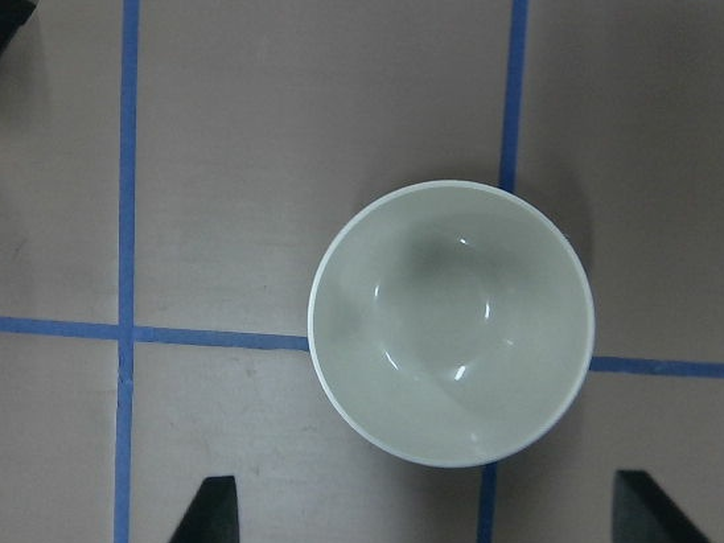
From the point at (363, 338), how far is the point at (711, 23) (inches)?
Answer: Approximately 10.8 in.
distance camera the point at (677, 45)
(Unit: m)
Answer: Approximately 0.348 m.
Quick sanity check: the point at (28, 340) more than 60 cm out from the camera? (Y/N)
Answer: N.
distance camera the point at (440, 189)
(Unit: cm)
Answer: Approximately 32.3 cm.
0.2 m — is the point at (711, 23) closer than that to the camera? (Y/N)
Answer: N.
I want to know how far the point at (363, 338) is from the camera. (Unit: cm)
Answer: Approximately 37.3 cm.
